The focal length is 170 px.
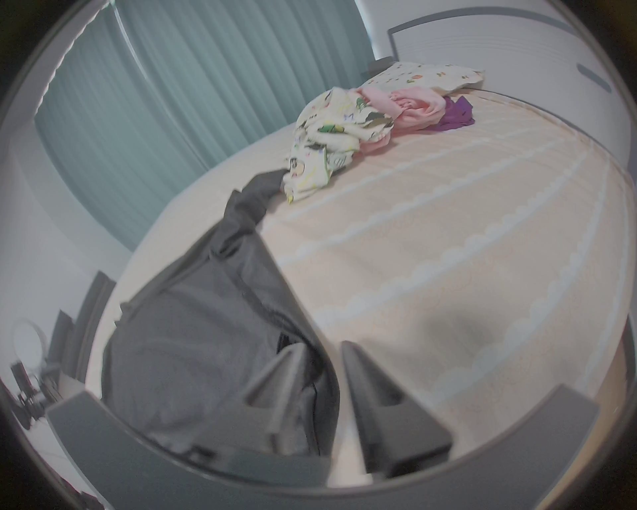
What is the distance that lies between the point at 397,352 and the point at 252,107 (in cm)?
164.9

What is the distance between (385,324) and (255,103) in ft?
5.340

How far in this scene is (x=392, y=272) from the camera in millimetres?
134

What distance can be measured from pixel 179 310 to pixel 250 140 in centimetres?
151.8

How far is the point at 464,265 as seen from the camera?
111 millimetres

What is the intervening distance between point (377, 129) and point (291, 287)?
267mm

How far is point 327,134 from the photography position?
9.31 inches

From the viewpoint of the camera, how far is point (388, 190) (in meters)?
0.196

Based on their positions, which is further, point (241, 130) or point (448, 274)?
point (241, 130)

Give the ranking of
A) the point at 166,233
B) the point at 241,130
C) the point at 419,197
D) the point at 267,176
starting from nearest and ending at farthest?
1. the point at 419,197
2. the point at 267,176
3. the point at 166,233
4. the point at 241,130

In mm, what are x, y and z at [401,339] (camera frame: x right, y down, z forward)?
(56, 56, 102)

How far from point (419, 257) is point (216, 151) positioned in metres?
1.701

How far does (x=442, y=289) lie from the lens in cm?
11.0

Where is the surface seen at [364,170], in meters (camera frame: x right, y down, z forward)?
(0.071, -0.128, 0.241)

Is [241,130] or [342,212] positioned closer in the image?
[342,212]

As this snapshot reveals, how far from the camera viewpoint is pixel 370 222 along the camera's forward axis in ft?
0.572

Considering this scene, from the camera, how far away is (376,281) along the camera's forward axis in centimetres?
13.5

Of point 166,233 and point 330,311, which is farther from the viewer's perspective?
point 166,233

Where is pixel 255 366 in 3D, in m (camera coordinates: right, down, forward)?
(-0.051, 0.090, 0.121)

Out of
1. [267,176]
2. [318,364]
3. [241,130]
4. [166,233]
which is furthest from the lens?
[241,130]

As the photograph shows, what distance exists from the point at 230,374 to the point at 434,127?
0.503 m

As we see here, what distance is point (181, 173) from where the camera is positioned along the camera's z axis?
1239mm

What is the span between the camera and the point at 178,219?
519mm
